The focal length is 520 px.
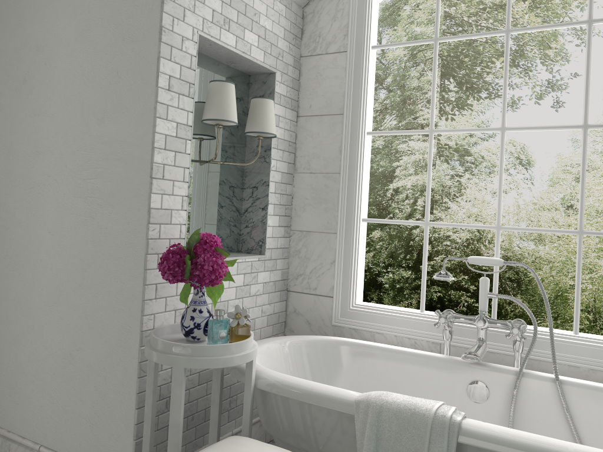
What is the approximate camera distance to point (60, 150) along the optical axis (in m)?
2.60

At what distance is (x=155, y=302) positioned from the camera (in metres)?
2.32

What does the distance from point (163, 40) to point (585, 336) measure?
241 centimetres

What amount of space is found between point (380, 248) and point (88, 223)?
6387 mm

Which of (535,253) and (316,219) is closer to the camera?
(316,219)

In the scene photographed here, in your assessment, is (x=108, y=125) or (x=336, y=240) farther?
(x=336, y=240)

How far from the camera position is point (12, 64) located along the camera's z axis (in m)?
2.84

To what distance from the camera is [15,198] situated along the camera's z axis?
277 cm

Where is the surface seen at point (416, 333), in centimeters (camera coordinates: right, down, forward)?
(64, 72, 289)

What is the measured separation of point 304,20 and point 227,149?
3.35ft

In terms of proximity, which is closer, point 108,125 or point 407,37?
point 108,125

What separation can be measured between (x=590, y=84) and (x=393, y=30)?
306cm

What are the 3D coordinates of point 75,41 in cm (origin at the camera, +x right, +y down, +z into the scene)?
(-112, -81, 258)

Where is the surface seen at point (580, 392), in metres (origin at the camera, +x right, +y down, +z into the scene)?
(1.20, 0.81, 2.24)

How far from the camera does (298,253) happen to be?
329 cm

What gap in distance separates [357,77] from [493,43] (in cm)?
543

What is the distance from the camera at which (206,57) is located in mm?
2840

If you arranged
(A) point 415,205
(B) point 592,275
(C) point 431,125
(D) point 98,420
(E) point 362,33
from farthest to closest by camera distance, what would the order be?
(A) point 415,205, (B) point 592,275, (E) point 362,33, (C) point 431,125, (D) point 98,420

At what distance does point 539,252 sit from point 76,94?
21.5 feet

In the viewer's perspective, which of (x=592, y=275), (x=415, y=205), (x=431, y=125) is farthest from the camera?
(x=415, y=205)

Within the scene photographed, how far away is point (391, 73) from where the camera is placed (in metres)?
8.45

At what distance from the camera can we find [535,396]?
2317 mm

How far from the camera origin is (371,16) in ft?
10.3
